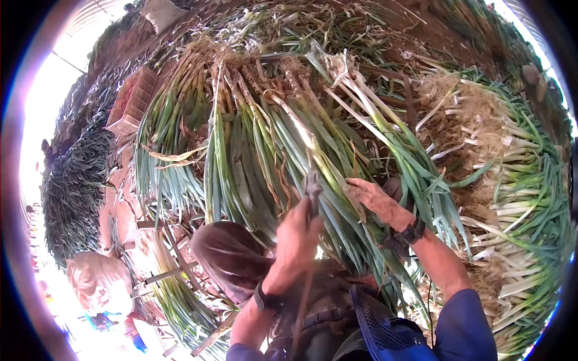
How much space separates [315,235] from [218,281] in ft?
0.979

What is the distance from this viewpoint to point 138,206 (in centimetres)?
99.8

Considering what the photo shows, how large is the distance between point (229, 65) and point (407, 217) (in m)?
0.817

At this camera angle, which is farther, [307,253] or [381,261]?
[381,261]

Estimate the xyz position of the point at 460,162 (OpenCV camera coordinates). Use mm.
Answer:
(837, -112, 702)

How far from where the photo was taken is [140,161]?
0.649 meters

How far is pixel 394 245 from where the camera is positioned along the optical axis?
36.1cm

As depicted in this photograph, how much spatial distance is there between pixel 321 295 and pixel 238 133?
57.2cm

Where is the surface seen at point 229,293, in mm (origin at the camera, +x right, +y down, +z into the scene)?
(-191, 288, 395)

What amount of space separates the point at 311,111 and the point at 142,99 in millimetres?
1574

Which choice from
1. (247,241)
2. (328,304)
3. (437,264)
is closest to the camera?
(437,264)

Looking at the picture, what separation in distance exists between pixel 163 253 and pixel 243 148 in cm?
70.7

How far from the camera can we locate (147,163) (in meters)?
0.665

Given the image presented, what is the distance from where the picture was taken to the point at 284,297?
1.033 ft

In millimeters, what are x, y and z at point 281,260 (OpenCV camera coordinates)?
(-38, 142, 319)

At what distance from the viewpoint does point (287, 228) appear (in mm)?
327

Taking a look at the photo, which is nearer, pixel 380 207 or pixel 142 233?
pixel 380 207

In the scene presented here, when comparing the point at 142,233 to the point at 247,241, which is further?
the point at 142,233

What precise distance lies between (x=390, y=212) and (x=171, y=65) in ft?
6.709

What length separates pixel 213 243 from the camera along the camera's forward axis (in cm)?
39.8

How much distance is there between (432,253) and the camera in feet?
0.950

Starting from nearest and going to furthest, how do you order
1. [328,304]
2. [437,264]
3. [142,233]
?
[437,264]
[328,304]
[142,233]

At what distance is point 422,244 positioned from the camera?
30.8 centimetres
